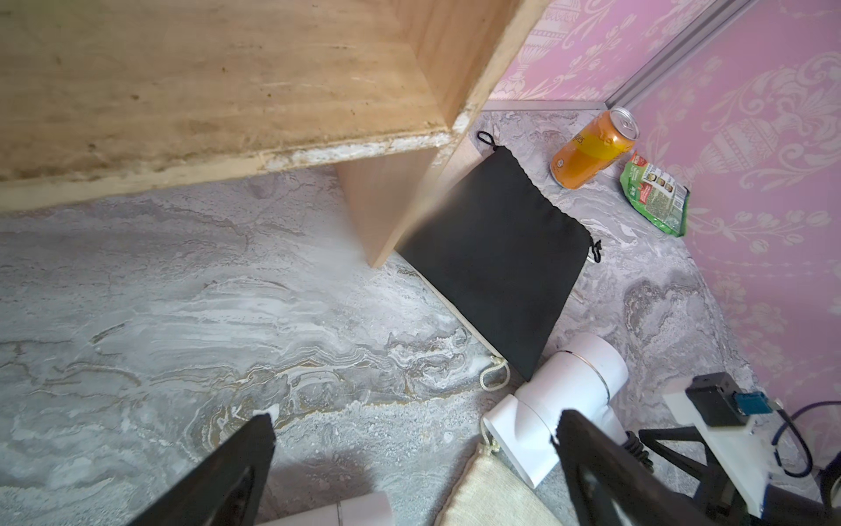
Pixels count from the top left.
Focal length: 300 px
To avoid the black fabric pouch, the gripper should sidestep left.
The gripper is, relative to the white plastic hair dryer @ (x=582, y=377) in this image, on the left.
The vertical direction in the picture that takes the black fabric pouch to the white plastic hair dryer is down.
